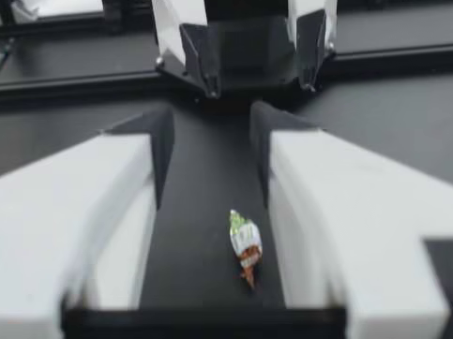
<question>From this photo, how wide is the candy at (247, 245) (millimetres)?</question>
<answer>22</answer>
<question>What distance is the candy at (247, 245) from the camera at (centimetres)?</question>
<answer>44.7</answer>
